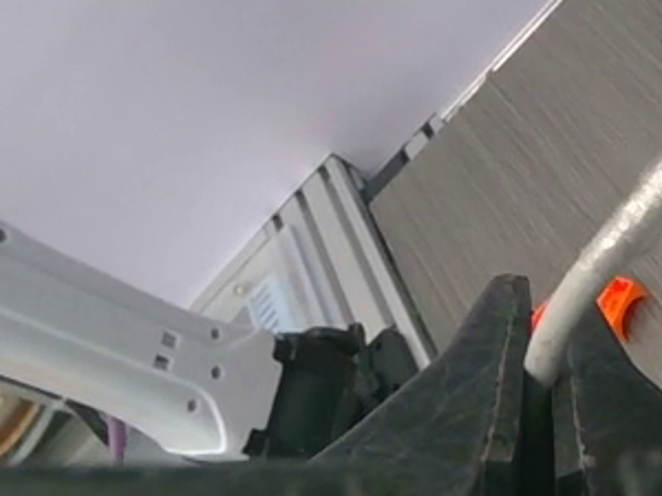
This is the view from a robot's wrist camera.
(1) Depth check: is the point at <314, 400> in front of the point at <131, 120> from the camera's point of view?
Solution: yes
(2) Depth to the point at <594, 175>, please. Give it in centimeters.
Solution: roughly 59.1 centimetres
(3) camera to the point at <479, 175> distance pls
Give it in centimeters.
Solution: roughly 67.8 centimetres
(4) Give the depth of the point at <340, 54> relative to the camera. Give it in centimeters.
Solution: roughly 77.6 centimetres
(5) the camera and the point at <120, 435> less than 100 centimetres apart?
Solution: yes
